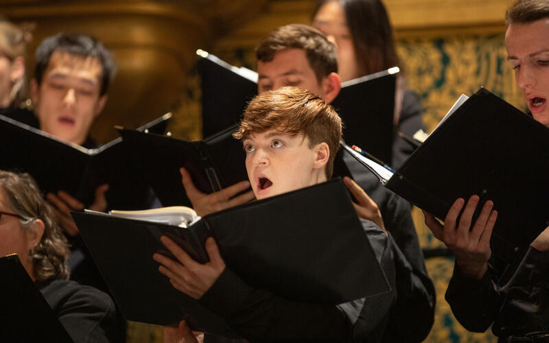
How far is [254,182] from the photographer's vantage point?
3543mm

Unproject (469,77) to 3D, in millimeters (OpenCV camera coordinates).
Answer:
(828, -398, 7051)

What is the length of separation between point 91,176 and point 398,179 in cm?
168

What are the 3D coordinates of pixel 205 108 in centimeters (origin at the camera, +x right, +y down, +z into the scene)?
(-21, -19, 494)

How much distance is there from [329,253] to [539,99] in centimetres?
113

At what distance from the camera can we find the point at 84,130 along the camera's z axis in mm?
5930

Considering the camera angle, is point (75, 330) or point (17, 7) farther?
point (17, 7)

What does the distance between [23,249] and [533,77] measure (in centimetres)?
150

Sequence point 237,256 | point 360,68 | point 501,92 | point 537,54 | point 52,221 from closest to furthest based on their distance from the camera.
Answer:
point 237,256
point 537,54
point 52,221
point 360,68
point 501,92

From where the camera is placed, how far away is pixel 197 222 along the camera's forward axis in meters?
3.14

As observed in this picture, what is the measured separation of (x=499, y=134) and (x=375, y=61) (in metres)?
2.16

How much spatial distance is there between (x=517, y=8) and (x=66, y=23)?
130 inches

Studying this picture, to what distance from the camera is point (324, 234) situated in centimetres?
309

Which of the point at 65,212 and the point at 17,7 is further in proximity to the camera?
the point at 17,7

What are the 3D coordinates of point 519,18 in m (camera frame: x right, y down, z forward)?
(0.62, -0.39, 4.17)

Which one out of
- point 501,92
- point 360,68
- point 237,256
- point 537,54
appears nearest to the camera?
point 237,256

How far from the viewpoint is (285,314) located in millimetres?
3266

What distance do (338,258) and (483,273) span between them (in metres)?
0.98

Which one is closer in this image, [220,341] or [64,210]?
[220,341]

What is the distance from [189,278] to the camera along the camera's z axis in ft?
10.8

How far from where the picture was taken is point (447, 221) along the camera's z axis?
3.70 m

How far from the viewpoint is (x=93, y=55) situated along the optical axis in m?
6.11

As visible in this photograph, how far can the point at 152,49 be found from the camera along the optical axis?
702 cm
